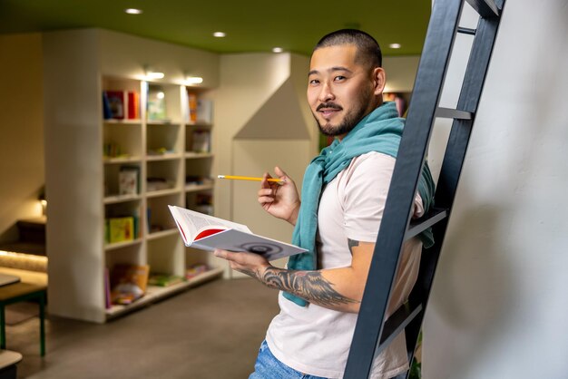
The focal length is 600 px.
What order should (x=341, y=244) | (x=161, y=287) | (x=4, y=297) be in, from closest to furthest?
(x=341, y=244)
(x=4, y=297)
(x=161, y=287)

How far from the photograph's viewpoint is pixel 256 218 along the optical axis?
21.5ft

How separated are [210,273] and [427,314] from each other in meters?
4.89

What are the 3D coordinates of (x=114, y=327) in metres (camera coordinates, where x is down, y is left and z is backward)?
(1.14, 1.39, -4.89)

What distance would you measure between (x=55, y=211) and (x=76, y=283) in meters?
0.64

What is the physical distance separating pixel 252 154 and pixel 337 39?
204 inches

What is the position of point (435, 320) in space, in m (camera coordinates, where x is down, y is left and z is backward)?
(0.38, -0.44, -1.72)

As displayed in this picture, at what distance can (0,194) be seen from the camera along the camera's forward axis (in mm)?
6148

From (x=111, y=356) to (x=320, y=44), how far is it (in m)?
3.56

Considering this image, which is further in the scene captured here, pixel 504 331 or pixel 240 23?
pixel 240 23

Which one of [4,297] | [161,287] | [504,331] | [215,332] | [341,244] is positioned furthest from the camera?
[161,287]

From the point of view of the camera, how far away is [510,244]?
1.57 metres

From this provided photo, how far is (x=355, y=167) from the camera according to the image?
1229 mm

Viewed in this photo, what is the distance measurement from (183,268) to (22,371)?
90.8 inches

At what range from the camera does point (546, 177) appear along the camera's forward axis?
151 cm

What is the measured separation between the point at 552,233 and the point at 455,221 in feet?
0.82

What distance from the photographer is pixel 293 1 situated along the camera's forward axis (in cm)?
368

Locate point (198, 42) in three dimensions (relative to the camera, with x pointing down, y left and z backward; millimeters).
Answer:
(-1375, 800, -5555)

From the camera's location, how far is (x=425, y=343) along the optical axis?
176 cm

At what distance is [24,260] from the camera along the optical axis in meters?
5.92

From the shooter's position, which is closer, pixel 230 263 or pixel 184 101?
pixel 230 263

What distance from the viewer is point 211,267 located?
668cm

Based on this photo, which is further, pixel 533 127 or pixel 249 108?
pixel 249 108
